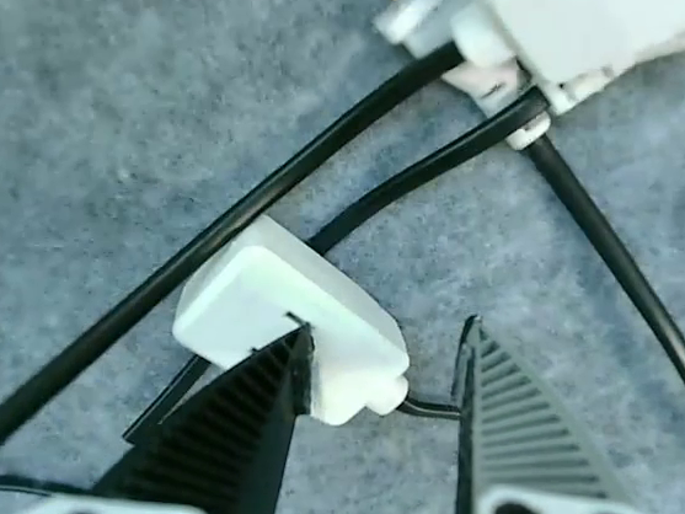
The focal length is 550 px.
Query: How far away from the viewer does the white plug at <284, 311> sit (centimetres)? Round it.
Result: approximately 14 centimetres
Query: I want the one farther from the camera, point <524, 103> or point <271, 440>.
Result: point <524, 103>
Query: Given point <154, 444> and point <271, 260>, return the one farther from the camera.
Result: point <271, 260>
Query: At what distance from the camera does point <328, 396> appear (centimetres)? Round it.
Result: approximately 15 centimetres
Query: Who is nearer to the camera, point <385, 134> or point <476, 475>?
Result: point <476, 475>
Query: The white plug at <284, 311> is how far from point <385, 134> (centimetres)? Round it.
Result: approximately 5 centimetres
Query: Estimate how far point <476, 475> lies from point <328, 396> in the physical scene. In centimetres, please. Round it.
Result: approximately 7 centimetres
